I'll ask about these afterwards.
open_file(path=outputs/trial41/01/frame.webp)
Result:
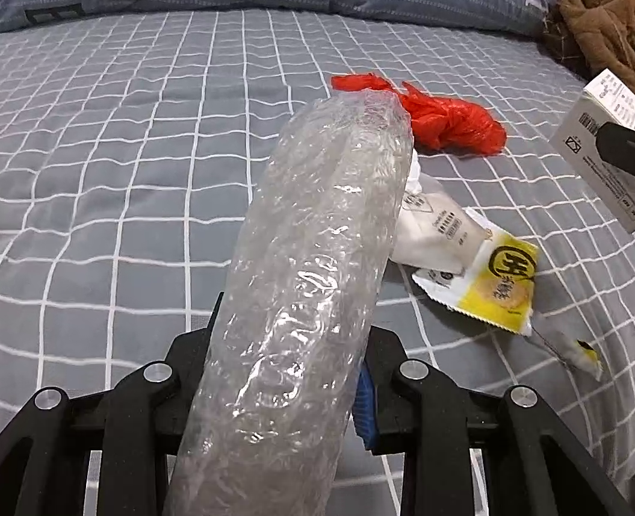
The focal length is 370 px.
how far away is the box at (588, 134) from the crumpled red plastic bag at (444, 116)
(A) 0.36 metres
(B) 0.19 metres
B
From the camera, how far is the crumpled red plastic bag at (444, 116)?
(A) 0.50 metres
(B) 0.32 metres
B
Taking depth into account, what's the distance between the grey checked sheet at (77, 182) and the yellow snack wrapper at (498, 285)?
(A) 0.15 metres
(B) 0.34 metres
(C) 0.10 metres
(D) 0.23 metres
B
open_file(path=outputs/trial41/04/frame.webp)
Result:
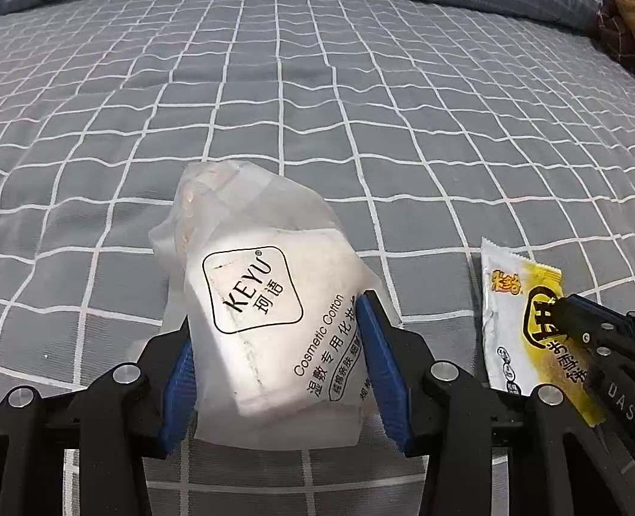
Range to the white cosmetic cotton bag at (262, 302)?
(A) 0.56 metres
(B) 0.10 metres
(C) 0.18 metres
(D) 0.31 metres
B
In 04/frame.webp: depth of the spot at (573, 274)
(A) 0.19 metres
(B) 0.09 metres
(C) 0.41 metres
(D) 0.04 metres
A
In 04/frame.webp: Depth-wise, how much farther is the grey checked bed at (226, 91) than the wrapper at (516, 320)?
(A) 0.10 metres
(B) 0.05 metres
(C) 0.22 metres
A
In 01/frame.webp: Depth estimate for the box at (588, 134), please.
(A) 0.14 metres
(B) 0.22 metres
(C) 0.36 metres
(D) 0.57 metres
A
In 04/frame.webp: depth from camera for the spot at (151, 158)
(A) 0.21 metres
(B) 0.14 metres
A
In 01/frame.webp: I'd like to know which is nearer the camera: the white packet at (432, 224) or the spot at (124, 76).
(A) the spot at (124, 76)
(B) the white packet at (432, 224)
B
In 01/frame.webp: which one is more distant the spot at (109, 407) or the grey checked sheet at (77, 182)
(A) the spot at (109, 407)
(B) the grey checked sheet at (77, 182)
B
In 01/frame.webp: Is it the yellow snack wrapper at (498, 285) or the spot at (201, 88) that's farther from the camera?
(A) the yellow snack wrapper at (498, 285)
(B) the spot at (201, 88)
B
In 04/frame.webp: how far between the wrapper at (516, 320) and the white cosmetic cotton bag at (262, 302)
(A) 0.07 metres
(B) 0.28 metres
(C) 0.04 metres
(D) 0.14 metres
D
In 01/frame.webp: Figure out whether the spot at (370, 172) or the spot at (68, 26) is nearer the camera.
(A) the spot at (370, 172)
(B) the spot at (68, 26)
A
